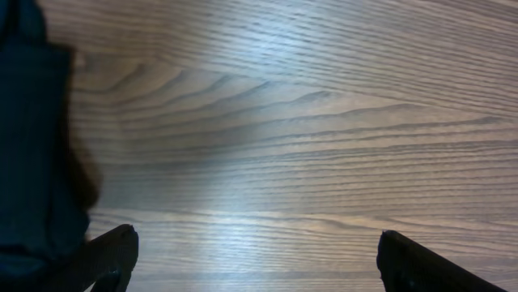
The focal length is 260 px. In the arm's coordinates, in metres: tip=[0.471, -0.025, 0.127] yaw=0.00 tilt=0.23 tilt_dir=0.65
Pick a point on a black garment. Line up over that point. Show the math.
Black garment: pixel (44, 222)
Where the gripper would land: (229, 138)
Error right in the image ~ -0.131 m
Error up in the image ~ -0.045 m
Image right, in the arm's axes = (cos(yaw), sin(yaw)) = (cos(0.00), sin(0.00)) = (1.000, 0.000)
Image up, in the arm's axes = (-sin(yaw), cos(yaw)) = (0.000, 1.000)
Move = error right * image right + error up * image up = -0.131 * (1.000, 0.000) + (-0.045) * (0.000, 1.000) = (-0.131, -0.045) m
New position = tip + move = (0.471, -0.025) + (-0.131, -0.045) = (0.340, -0.070) m
Distance to move = sqrt((-0.131)**2 + (-0.045)**2) = 0.139 m
Lined up to begin with (within 0.02 m)? 0.139 >= 0.02, so no
